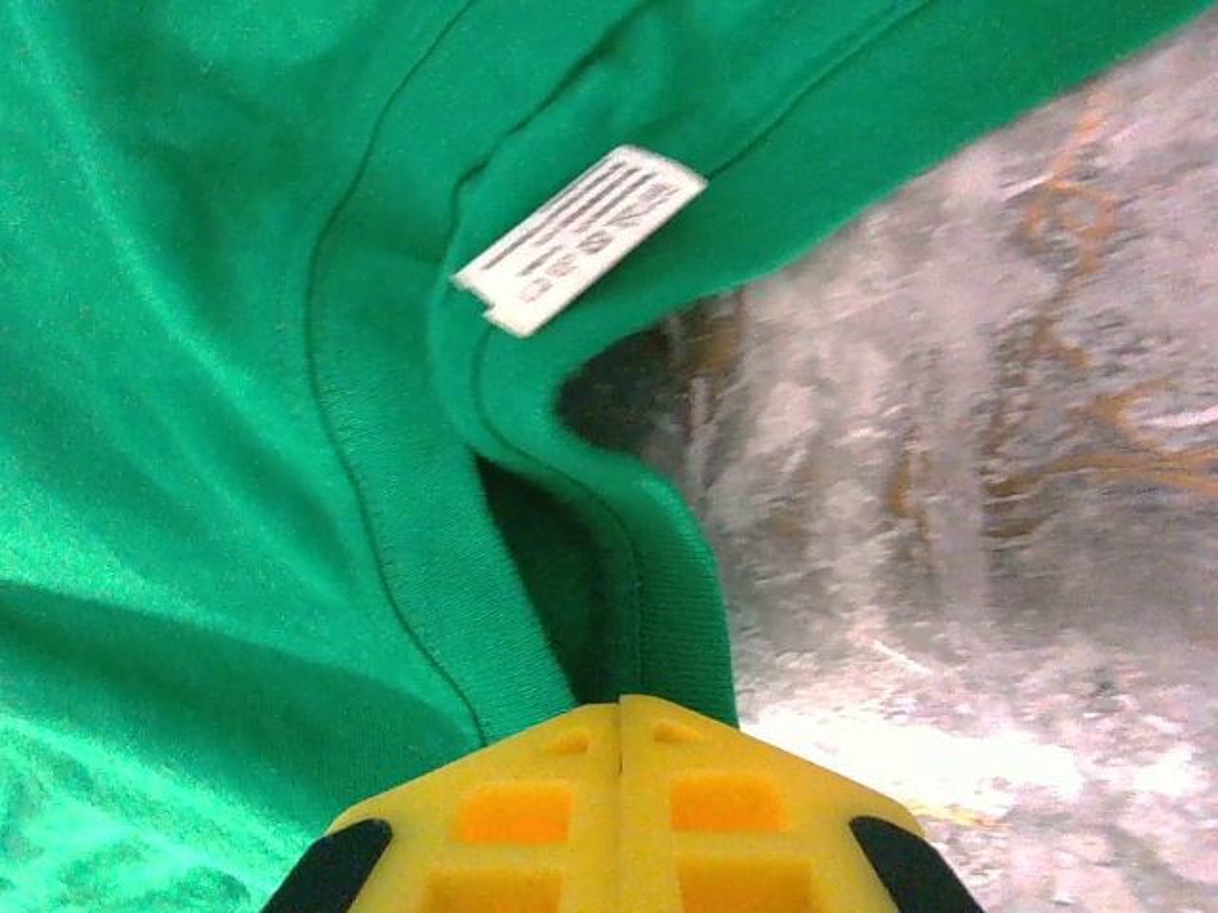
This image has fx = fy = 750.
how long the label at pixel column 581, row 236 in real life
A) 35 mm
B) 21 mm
A
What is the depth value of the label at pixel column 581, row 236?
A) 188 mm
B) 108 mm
B
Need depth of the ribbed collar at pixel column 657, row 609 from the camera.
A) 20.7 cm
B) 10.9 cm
B
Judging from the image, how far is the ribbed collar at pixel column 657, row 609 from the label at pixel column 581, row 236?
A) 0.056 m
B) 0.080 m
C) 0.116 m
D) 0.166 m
A
